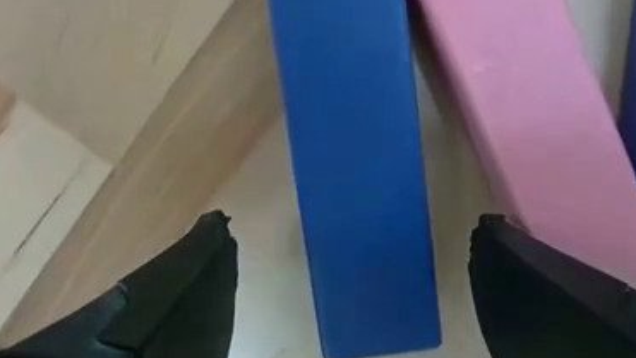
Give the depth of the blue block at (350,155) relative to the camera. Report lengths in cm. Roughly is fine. 10 cm
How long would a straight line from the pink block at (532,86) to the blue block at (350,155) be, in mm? 35 mm
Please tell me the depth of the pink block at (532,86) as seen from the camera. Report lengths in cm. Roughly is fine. 10 cm
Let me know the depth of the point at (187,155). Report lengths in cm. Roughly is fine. 12 cm
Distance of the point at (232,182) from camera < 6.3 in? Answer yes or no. yes
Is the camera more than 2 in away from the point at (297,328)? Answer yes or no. yes
